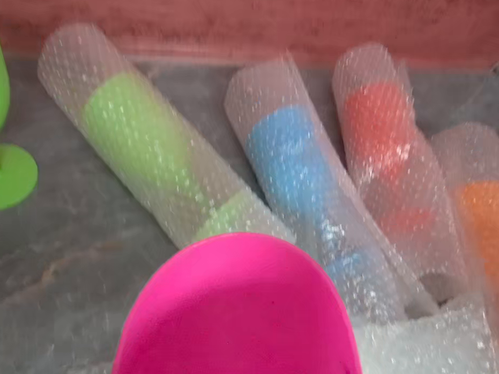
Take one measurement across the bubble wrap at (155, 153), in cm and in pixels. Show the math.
Actual size ≈ 8.4 cm
Edges: (124, 183), (188, 123)
Size in pixels = √((188 - 124)² + (183 - 123)²) = 88 px
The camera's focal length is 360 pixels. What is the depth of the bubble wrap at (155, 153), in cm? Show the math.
Distance = focal length · actual size / size in pixels = 360 · 8.4 / 88 = 34.4 cm
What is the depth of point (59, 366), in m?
0.307
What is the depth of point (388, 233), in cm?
38.2
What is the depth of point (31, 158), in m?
0.393
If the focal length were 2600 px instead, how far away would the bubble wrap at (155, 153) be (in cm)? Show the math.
Distance = focal length · actual size / size in pixels = 2600 · 8.4 / 88 = 248.2 cm
